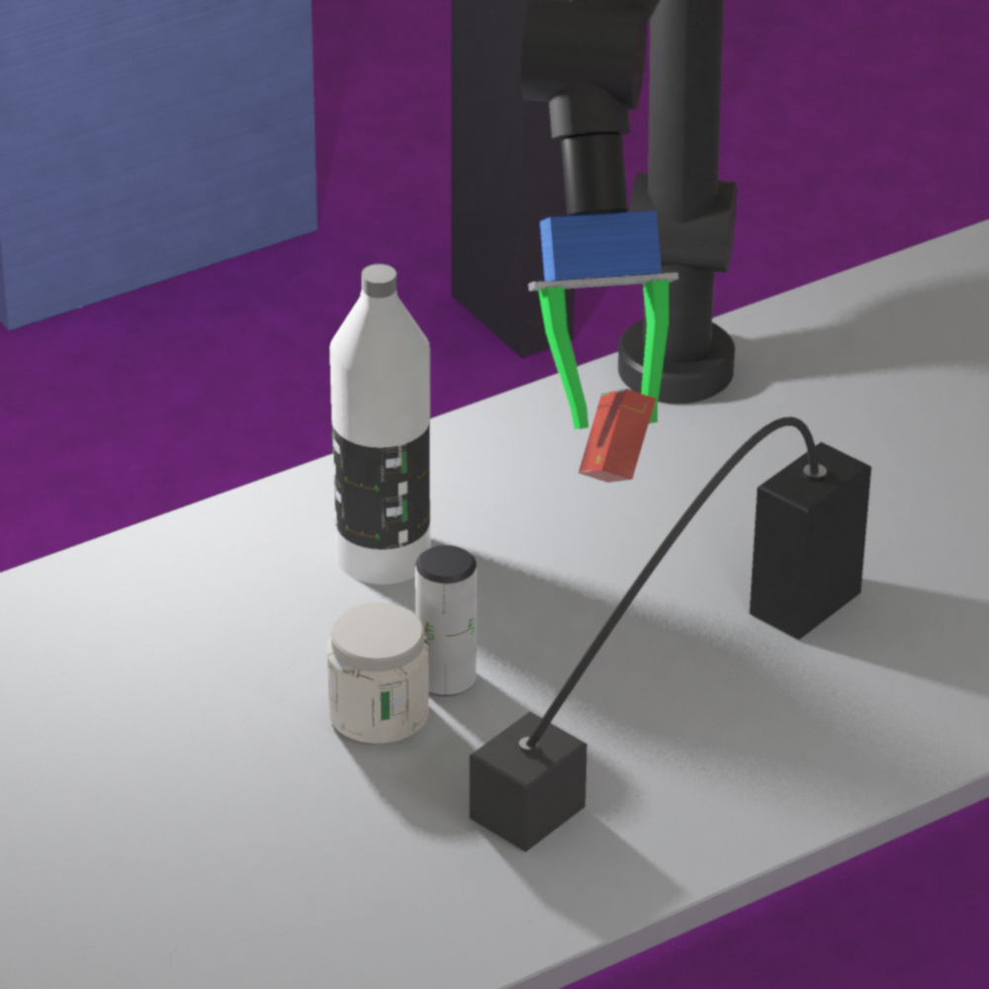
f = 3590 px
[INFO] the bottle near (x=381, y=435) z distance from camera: 320 cm
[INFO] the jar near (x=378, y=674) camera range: 307 cm
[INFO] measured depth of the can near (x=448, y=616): 311 cm
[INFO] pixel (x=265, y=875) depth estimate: 298 cm
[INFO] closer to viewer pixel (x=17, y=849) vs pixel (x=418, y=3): pixel (x=17, y=849)
